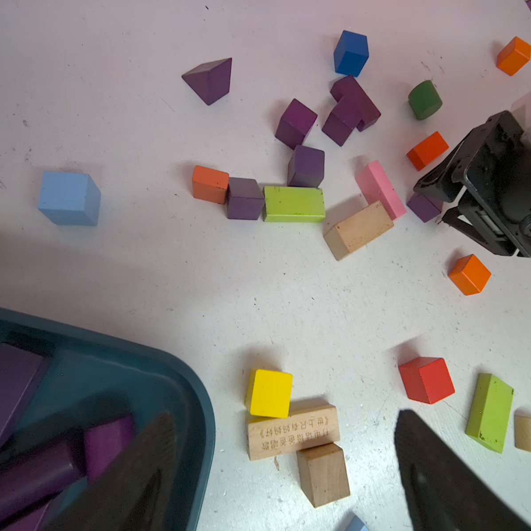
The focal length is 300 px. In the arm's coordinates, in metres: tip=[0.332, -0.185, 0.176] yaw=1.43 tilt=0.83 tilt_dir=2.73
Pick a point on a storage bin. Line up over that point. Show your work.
Storage bin: pixel (199, 440)
Spot straight below the gripper: (231, 392)
Gap right in the image ≈ -0.024 m
Gap up in the image ≈ -0.024 m
Image right, in the arm's axes = (cos(yaw), sin(yaw)) = (cos(1.43), sin(1.43)) = (0.140, 0.990)
Image up, in the arm's axes = (-sin(yaw), cos(yaw)) = (-0.990, 0.140)
Move = gap right × image right + gap up × image up = -0.024 × (0.140, 0.990) + (-0.024) × (-0.990, 0.140) = (0.020, -0.027) m
Goal = tip + move = (0.332, -0.185) + (0.020, -0.027) = (0.352, -0.212) m
Length of the move = √(0.020² + (-0.027)²) = 0.034 m
Already lined up (within 0.02 m)? 0.034 ≥ 0.02, so no
